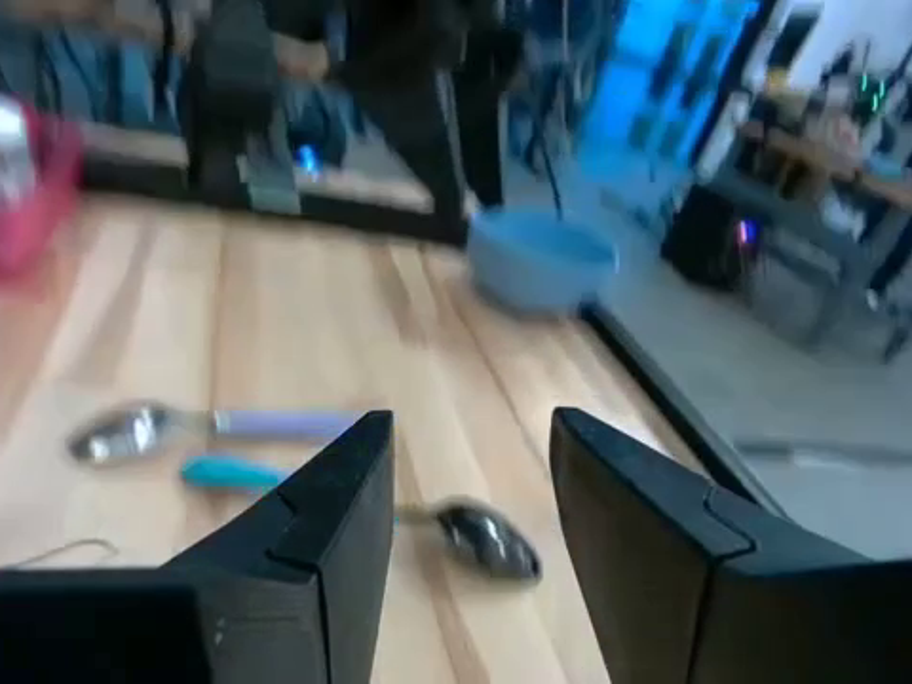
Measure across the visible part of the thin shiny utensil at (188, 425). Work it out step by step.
Real span ≈ 14.9 cm
Endpoints: (68, 439), (331, 410)
Span in the image = sqrt((331 - 68)^2 + (439 - 410)^2) = 265 px
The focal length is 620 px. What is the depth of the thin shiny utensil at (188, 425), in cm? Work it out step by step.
Depth = focal length * real span / span in the image = 620 * 14.9 / 265 = 34.9 cm
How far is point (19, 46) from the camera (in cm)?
138.9
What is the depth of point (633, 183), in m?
4.750
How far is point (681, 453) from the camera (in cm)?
46.9
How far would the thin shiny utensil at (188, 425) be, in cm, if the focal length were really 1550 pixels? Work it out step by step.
Depth = focal length * real span / span in the image = 1550 * 14.9 / 265 = 87.2 cm
